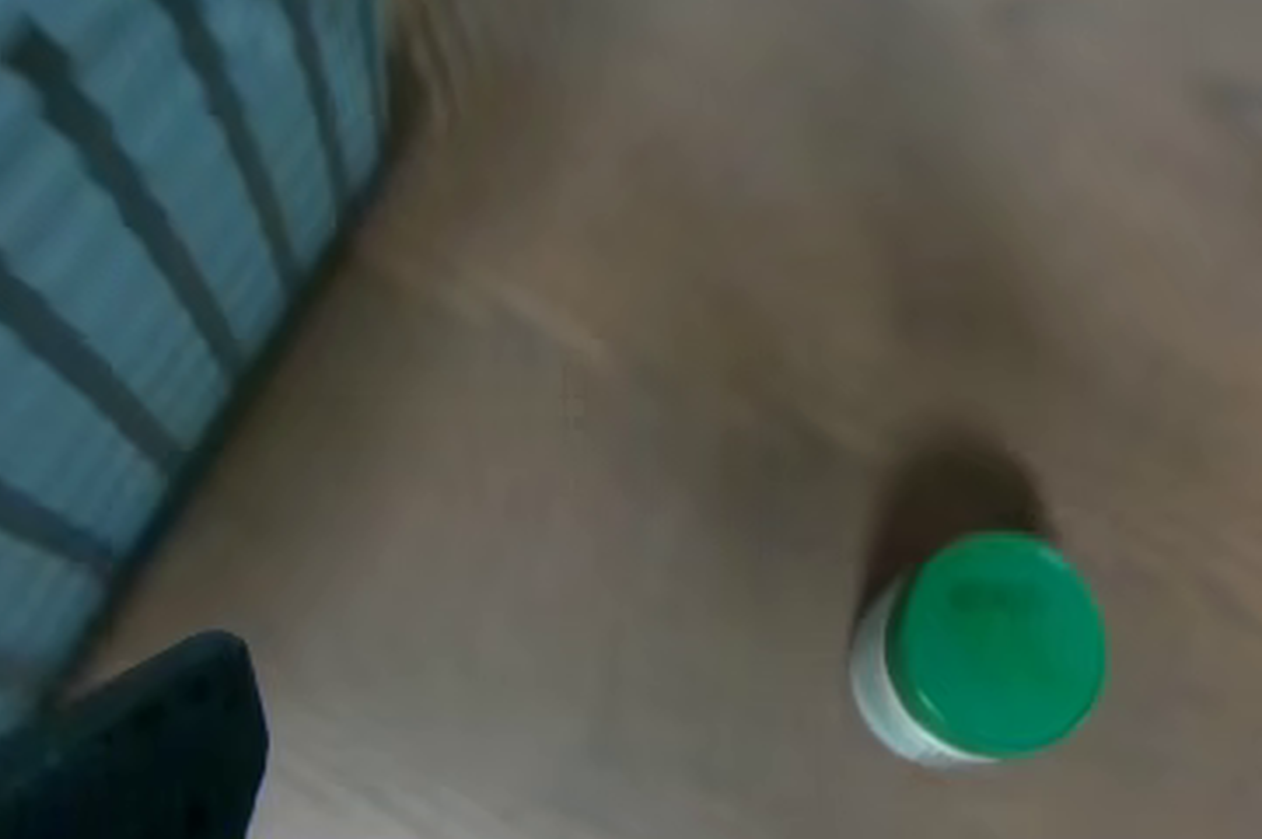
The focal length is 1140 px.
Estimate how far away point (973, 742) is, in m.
0.339
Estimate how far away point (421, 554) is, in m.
0.415
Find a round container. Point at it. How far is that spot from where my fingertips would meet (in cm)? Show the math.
Where the fingertips would meet: pixel (781, 699), depth ≈ 9.5 cm
Round container: pixel (980, 658), depth ≈ 34.8 cm
Ahead = object depth - fingertip depth = 34.8 - 9.5 = 25.3 cm
Right of the fingertips ≈ 5.9 cm
Down from the fingertips ≈ 7.7 cm
Straight-line distance = sqrt(ahead^2 + right^2 + down^2) = sqrt(25.3^2 + 5.9^2 + 7.7^2) = 27.1 cm
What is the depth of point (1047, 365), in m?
0.487
